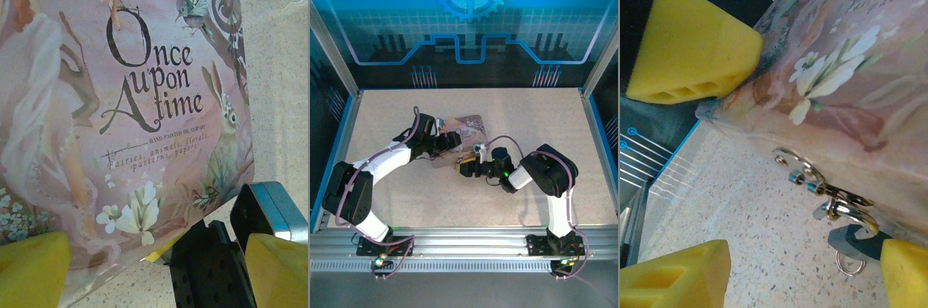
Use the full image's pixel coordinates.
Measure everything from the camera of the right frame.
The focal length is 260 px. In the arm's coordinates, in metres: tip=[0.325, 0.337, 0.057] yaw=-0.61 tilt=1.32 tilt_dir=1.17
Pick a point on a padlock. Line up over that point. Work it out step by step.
Padlock: at (851, 241)
Going straight down, the gripper lands at: (870, 286)
Gap right in the picture: about 0.009 m (measured in the arm's xy plane; from this camera angle, the point appears left of the landing spot)
Gap up in the picture: about 0.010 m
Picture right, in the arm's axes = (cos(yaw), sin(yaw)) = (cos(-0.61), sin(-0.61)) = (0.820, -0.573)
Picture up, in the arm's axes = (-sin(yaw), cos(yaw)) = (0.573, 0.820)
Move = gap right * picture right + gap up * picture up = 0.009 * (0.820, -0.573) + 0.010 * (0.573, 0.820) = (0.013, 0.003) m
Target = tip + move = (0.325, 0.337) + (0.013, 0.003) = (0.338, 0.340) m
Length of the move = sqrt(0.013^2 + 0.003^2) = 0.013 m
Already lined up (within 0.02 m)? 0.013 < 0.02, so yes
